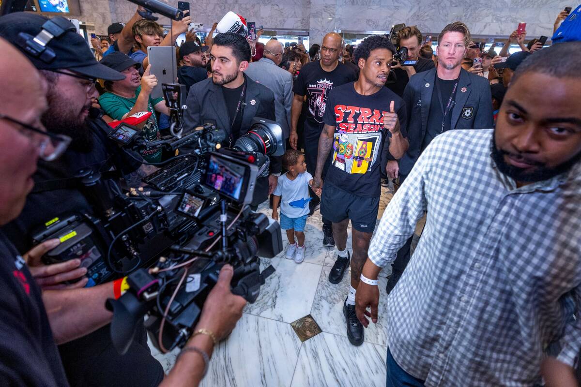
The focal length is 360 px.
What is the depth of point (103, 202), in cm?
112.8
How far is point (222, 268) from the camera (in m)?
0.99
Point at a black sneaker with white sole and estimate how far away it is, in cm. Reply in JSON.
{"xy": [352, 325], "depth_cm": 179.1}
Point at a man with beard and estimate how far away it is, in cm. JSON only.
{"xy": [358, 160], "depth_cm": 187.1}
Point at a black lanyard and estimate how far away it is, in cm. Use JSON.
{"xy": [237, 111], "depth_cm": 192.2}
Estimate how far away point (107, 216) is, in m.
1.14
